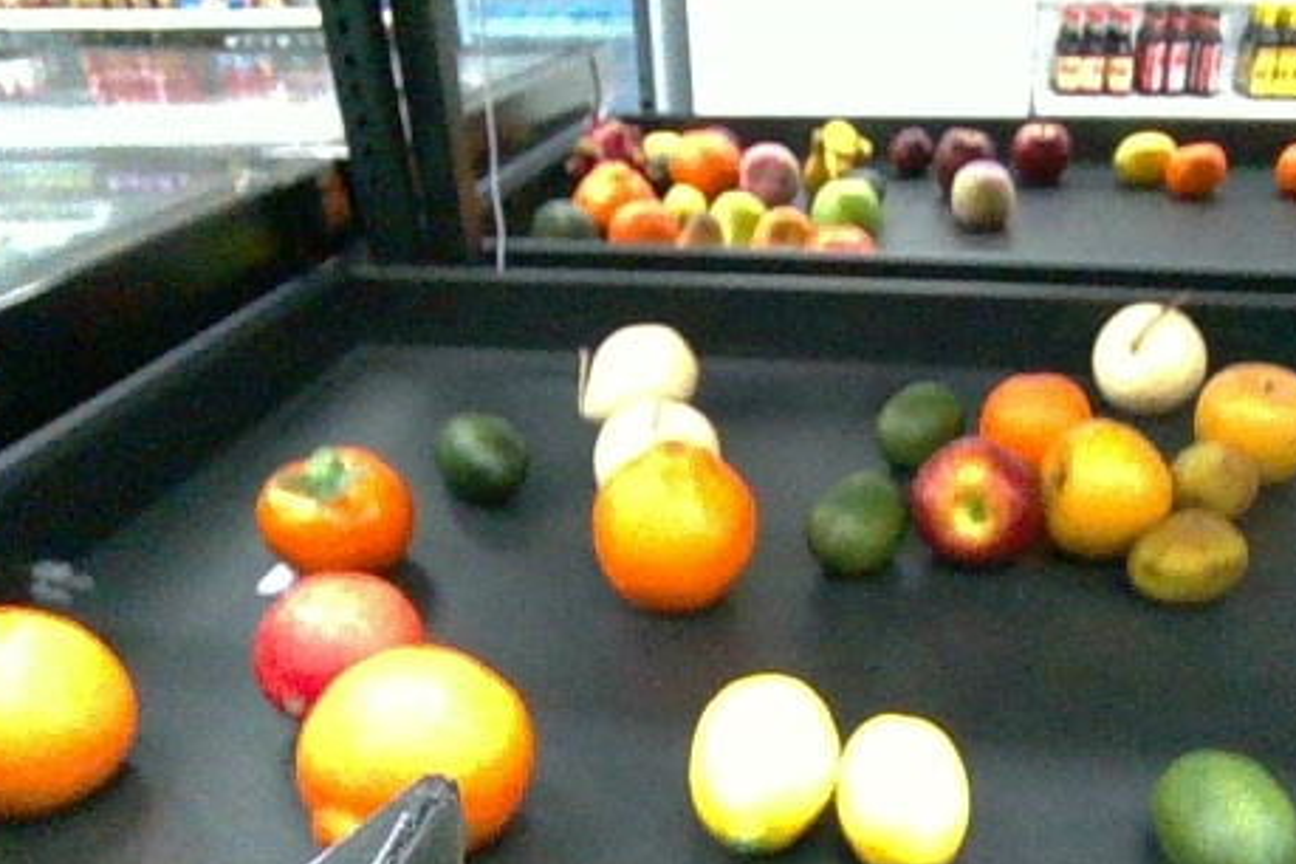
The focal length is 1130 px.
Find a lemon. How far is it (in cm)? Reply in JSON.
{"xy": [904, 792], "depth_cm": 47.8}
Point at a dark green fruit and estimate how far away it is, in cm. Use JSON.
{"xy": [1229, 831], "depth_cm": 45.8}
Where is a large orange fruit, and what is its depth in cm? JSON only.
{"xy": [413, 735], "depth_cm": 45.9}
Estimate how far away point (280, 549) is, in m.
0.678
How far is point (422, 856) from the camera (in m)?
0.089
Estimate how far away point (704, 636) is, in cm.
65.9
